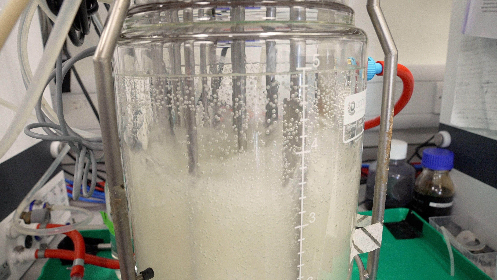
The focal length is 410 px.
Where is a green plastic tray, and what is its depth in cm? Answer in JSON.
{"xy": [392, 257], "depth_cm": 47.9}
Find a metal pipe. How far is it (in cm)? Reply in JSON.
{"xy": [295, 98], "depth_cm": 26.9}
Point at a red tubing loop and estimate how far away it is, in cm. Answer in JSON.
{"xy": [87, 258], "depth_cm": 42.5}
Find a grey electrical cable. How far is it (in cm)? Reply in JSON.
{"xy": [66, 130], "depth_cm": 30.5}
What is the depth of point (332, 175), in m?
0.29
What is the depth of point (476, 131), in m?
0.52
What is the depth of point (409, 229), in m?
0.53
